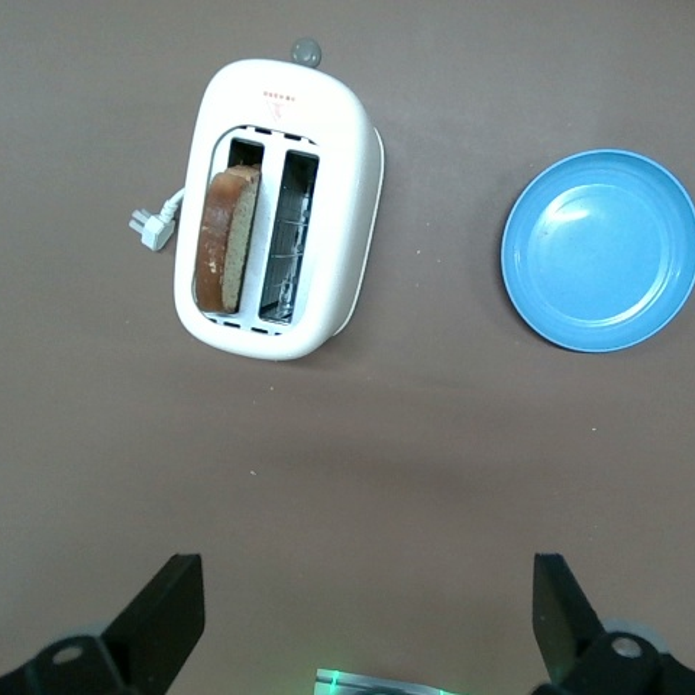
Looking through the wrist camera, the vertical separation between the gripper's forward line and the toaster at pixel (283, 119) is 20.9 centimetres up.
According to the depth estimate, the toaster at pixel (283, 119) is 40.2 centimetres from the camera.
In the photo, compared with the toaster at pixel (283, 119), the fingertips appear lower.
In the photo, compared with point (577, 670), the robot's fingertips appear higher.
